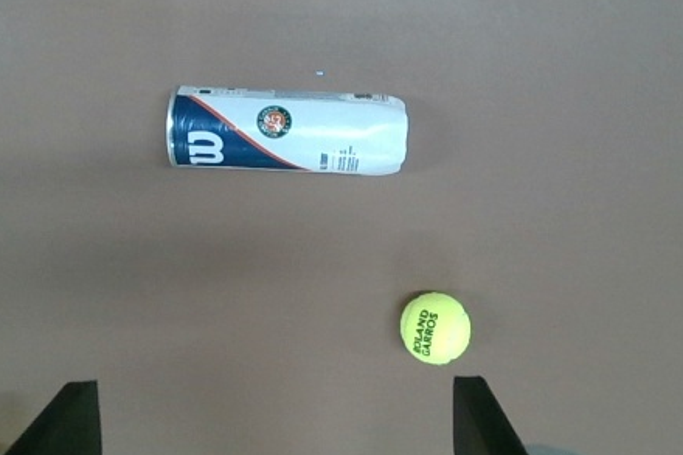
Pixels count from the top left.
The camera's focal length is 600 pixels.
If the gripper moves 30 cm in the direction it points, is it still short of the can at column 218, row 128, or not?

Yes.

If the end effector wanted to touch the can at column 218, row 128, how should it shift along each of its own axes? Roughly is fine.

Left 7 cm; up 5 cm; forward 37 cm.

